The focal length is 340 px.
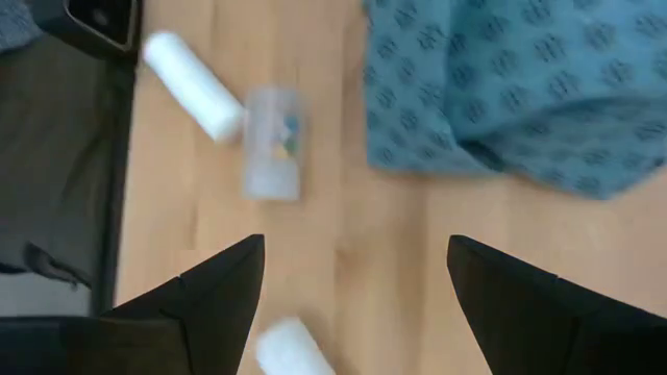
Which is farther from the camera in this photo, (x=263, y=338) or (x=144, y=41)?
(x=144, y=41)

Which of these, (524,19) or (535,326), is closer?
(535,326)

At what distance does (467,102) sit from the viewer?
5.24 inches

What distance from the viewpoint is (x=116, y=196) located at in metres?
0.237

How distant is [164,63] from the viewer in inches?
8.32

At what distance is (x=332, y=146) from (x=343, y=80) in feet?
0.138

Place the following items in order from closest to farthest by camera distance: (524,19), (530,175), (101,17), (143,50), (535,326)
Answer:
(535,326) → (524,19) → (530,175) → (101,17) → (143,50)

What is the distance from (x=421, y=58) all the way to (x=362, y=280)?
4.81 inches

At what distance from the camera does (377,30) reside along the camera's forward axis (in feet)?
0.453

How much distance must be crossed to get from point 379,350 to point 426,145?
118 mm

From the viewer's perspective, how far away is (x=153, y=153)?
0.770 feet

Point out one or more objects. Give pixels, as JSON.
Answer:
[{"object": "clear vial", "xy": [273, 156]}]

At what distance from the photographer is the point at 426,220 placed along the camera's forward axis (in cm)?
18.9

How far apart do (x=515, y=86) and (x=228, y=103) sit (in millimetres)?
157

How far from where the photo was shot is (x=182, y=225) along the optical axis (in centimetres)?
22.3

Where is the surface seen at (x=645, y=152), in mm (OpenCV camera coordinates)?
(131, -15, 139)

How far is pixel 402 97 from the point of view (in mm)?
138

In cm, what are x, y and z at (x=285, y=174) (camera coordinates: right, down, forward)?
(-2.7, -0.9, 20.1)
